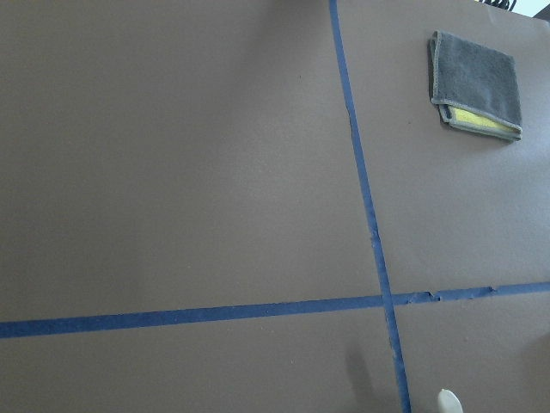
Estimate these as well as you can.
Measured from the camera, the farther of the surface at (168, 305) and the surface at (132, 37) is the surface at (132, 37).
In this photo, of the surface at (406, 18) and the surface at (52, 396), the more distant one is the surface at (406, 18).
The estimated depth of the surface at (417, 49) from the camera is 48.1 cm.
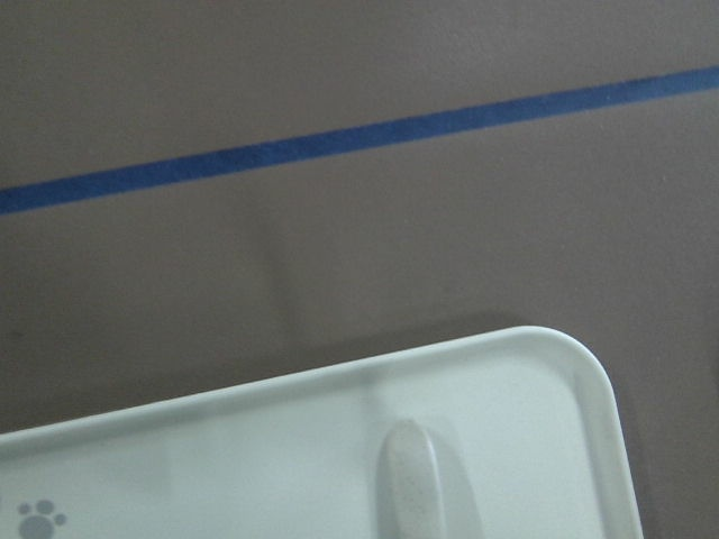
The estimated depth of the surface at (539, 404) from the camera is 19.3 cm.
